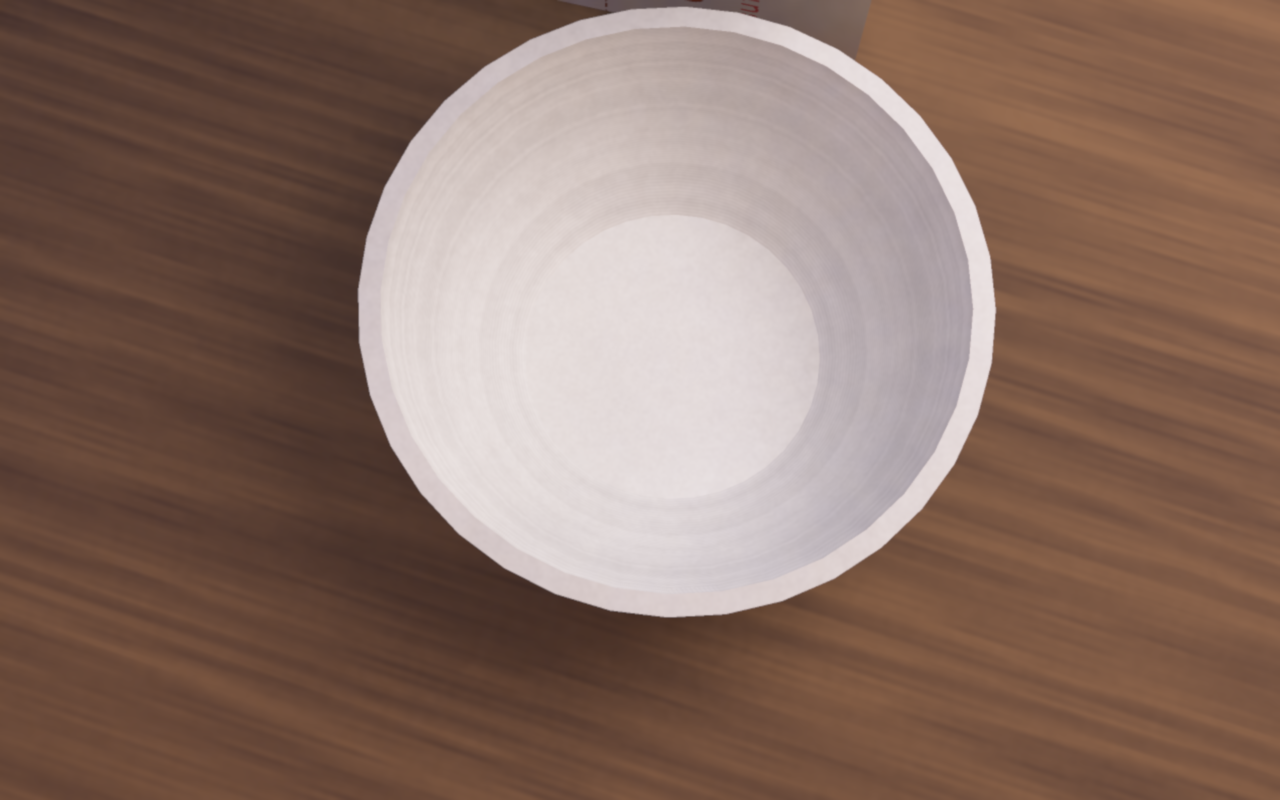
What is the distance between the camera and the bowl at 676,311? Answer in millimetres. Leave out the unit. 287
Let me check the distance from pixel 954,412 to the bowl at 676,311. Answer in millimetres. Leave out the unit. 51
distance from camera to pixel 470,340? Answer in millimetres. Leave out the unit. 279
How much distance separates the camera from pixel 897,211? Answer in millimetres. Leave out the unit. 274
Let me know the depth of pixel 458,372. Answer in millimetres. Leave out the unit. 275
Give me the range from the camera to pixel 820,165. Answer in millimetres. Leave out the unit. 280
